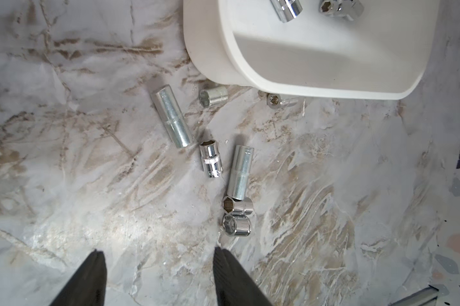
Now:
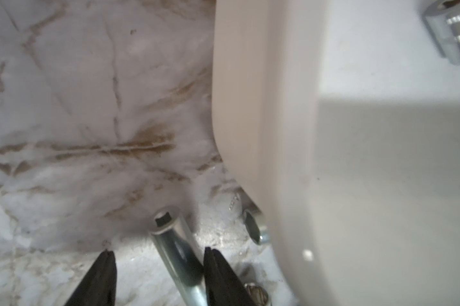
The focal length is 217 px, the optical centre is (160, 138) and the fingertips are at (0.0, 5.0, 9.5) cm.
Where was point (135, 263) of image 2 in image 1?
[141, 125]
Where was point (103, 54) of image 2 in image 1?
out of view
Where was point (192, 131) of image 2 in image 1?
[171, 44]
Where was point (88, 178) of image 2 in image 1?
[115, 66]
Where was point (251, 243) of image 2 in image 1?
[204, 115]
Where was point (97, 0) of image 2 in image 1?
out of view
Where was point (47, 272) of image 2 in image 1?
[87, 130]
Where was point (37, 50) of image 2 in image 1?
out of view
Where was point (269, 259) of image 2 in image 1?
[213, 127]
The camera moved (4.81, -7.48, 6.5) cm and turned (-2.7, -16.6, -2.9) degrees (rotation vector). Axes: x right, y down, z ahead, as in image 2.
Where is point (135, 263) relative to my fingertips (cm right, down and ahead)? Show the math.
Match in image 1: (141, 125)
Lens distortion: small
Without the rotation = (141, 125) rotated by (2.7, 16.6, 2.9) degrees = (206, 115)
Shift in y = 115 - 263 = -148 px
Pixels from centre = 115 - 138 = -23 px
Depth = (focal length * move down - pixels from centre * move ahead) / shift = (217 * (-7.48) - (-23) * 6.5) / (-148) = (-1623.16 - (-149.5)) / (-148) = -1473.66 / (-148) = 10.0 cm
Right of the camera: about -1.2 cm
Down from the camera: about 5.3 cm
From the fingertips = (right, down, depth) - fingertips = (-1.2, 5.3, 10.0) - (0.0, 5.0, 9.5) = (-1.2, 0.3, 0.5) cm
Between the fingers? yes
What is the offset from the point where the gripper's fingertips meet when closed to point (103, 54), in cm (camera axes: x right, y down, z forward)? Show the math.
Match in image 1: out of view, so can't triangulate
Depth: about 8.7 cm
Right of the camera: about -2.3 cm
Down from the camera: about -3.2 cm
From the fingertips = (right, down, depth) - fingertips = (-2.3, -3.2, 8.7) - (0.0, 5.0, 9.5) = (-2.3, -8.2, -0.8) cm
Between the fingers? no
